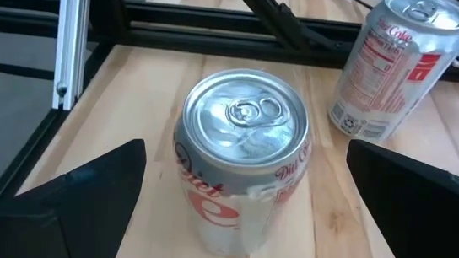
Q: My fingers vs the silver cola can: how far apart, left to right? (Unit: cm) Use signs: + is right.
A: -0.5
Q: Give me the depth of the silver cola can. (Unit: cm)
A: 10.5
